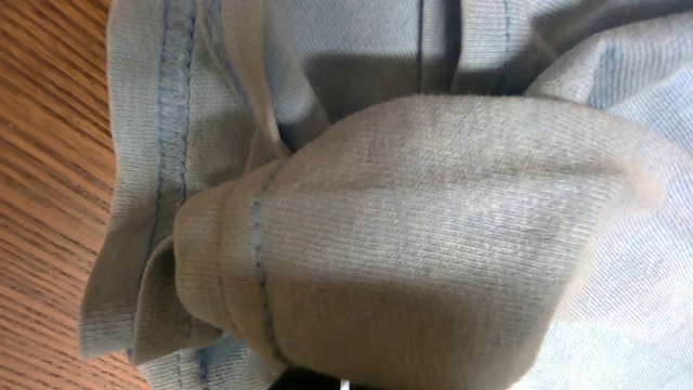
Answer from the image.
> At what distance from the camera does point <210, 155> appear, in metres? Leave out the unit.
0.093
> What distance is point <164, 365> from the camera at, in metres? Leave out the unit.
0.101
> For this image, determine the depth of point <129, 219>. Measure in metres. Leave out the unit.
0.095
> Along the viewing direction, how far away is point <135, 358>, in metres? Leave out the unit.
0.093
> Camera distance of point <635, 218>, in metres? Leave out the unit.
0.087
